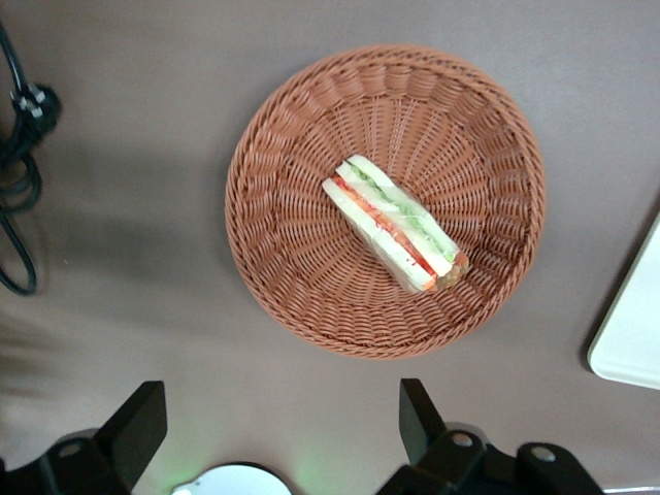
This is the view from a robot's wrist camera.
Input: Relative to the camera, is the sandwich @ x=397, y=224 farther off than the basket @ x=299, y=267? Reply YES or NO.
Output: NO
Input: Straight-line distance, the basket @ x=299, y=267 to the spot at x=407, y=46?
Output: 23cm
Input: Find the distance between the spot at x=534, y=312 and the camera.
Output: 46cm
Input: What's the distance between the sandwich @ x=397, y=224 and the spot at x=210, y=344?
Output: 28cm
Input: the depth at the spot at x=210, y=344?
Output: 48cm
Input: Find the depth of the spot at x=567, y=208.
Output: 42cm
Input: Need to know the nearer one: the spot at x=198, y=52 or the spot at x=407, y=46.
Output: the spot at x=407, y=46
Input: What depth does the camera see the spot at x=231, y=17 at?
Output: 36cm
